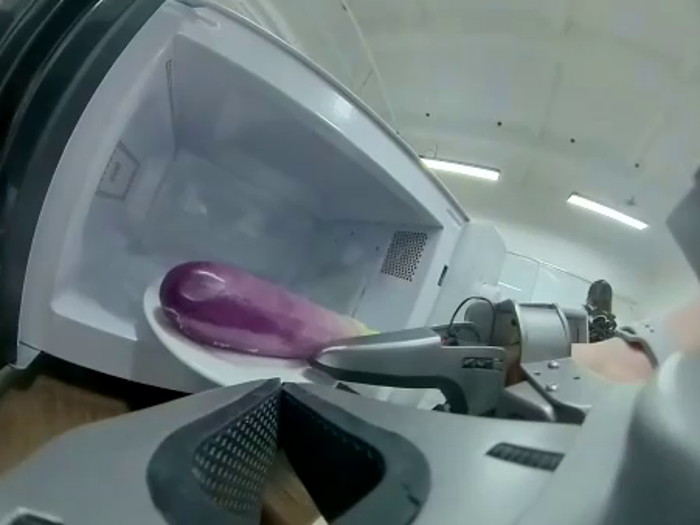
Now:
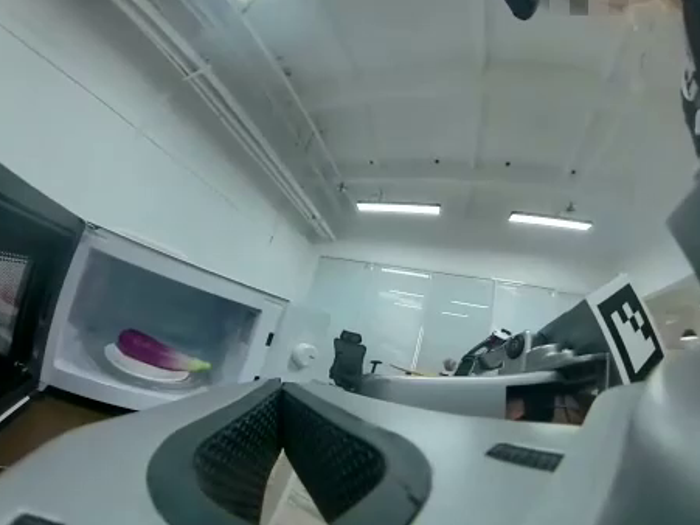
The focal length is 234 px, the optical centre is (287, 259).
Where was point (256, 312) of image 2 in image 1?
[431, 232]
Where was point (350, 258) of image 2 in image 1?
hidden
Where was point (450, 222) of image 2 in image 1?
[507, 193]
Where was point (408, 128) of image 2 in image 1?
[475, 82]
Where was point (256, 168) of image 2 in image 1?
hidden
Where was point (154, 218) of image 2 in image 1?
hidden
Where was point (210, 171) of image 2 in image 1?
hidden
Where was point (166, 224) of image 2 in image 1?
hidden
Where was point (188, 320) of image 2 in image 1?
[270, 249]
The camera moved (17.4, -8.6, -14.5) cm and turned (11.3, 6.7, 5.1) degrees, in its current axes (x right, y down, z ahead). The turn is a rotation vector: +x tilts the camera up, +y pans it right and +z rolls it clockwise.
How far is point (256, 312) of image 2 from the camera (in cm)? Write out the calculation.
Match in image 1: (431, 232)
Lens distortion: too large to triangulate
Estimated depth ≈ 39.0 cm
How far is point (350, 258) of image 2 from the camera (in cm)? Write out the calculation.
Match in image 1: hidden, so can't triangulate
Estimated depth ≈ 453.8 cm
